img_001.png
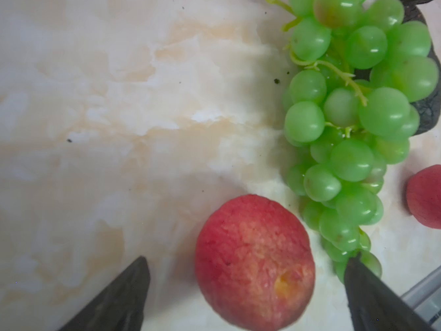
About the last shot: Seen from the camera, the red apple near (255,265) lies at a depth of 8.7 centimetres.
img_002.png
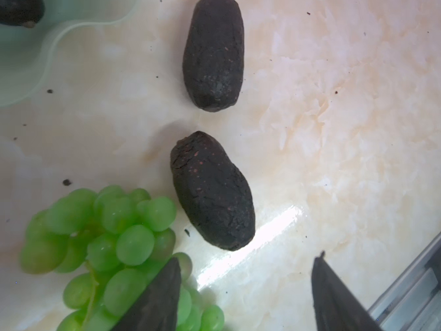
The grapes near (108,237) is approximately 1.6 centimetres in width.
